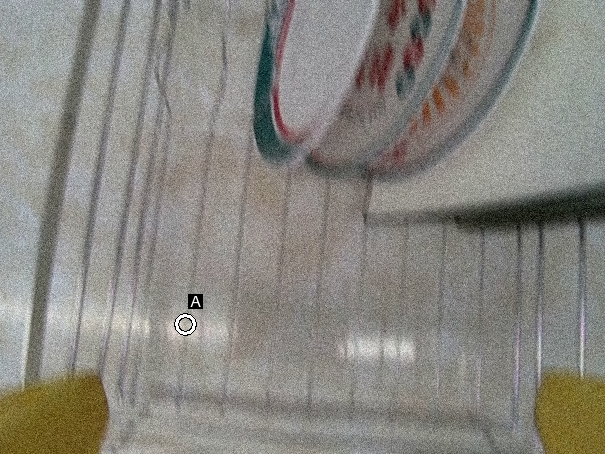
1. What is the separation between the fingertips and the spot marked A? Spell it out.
twenty-six centimetres
